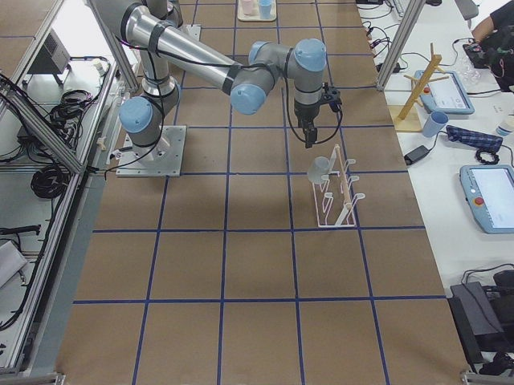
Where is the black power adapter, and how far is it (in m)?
(422, 151), 1.296 m
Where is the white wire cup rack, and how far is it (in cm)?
(335, 200), 111.6 cm
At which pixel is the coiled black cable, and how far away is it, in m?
(50, 181), 1.981 m
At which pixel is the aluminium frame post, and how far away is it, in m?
(403, 37), 1.174 m
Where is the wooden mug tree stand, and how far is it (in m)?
(407, 117), 1.399 m
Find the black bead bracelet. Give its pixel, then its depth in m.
(478, 153), 1.311 m
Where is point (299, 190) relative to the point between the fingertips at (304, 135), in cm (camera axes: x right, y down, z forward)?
0.6, 18.1, 16.8
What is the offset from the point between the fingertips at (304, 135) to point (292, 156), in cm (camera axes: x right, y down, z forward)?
-1.0, 4.3, 24.4
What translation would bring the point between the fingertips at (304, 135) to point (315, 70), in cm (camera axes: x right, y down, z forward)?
-1.7, -11.2, -25.8
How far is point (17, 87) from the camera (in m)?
1.447
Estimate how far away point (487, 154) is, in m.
1.307
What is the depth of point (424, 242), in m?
1.032
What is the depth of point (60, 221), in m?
1.789
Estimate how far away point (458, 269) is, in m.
1.061
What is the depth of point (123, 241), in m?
1.041
